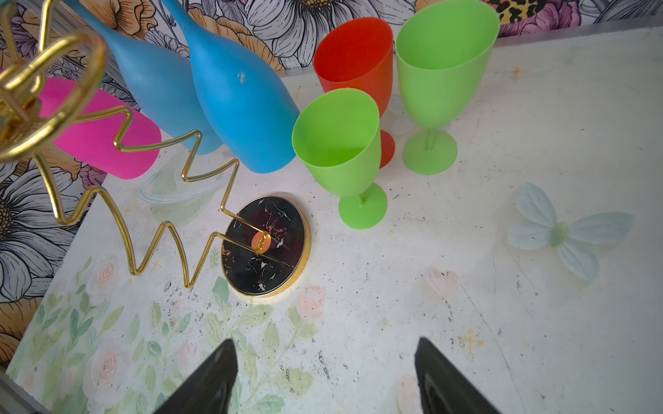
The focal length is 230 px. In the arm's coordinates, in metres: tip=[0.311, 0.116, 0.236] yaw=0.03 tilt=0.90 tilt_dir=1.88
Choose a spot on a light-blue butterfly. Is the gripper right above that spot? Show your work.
Light-blue butterfly: at (595, 229)
Spot straight below the gripper: (381, 329)
Error right in the image ≈ 0.245 m
Error up in the image ≈ 0.099 m
Image right, in the arm's axes = (cos(yaw), sin(yaw)) = (cos(0.03), sin(0.03)) = (1.000, 0.030)
Image up, in the arm's axes = (-sin(yaw), cos(yaw)) = (-0.030, 1.000)
Move = error right * image right + error up * image up = 0.245 * (1.000, 0.030) + 0.099 * (-0.030, 1.000) = (0.242, 0.106) m
Goal = tip + move = (0.311, 0.116) + (0.242, 0.106) = (0.553, 0.222) m
Distance to move = sqrt(0.242^2 + 0.106^2) = 0.264 m
Lined up (within 0.02 m)? 0.264 >= 0.02, so no
